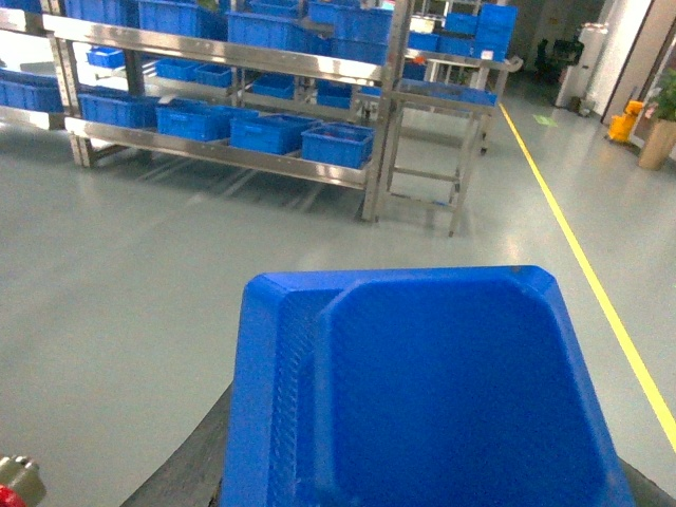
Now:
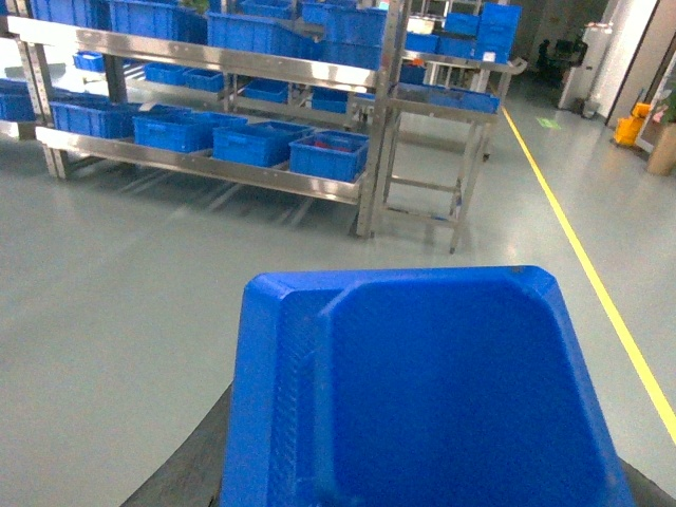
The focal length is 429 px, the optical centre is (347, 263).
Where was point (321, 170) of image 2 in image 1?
[331, 157]
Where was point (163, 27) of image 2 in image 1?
[187, 25]
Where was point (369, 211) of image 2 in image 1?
[374, 197]
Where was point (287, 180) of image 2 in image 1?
[299, 166]
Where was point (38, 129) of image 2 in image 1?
[67, 119]
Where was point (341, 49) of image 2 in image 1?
[349, 46]
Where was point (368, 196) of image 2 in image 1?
[373, 183]
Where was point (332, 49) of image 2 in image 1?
[340, 45]
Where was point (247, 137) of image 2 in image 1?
[262, 127]
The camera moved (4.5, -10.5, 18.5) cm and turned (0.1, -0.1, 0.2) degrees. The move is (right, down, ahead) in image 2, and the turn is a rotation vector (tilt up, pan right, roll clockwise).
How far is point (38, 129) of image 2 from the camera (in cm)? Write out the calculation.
Match in image 1: (67, 119)
Lens distortion: small
With the camera's turn undone = (67, 119) rotated by (-0.1, 0.1, -0.2) degrees = (68, 121)
Parallax in x = 68 - 38 = 30 px
Pixels from centre = 68 - 347 = -279 px
Depth = (focal length · move right - pixels from centre · move ahead) / parallax = (429 · 4.5 - (-279) · 18.5) / 30 = (1930.5 - (-5161.5)) / 30 = 7092 / 30 = 236.4 cm
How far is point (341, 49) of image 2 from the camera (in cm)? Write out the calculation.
Match in image 1: (349, 46)
Lens distortion: small
With the camera's turn undone = (349, 46) rotated by (-0.1, 0.1, -0.2) degrees = (349, 47)
Parallax in x = 349 - 341 = 8 px, too small to triangulate
Depth by eye ≈ 232.2 cm
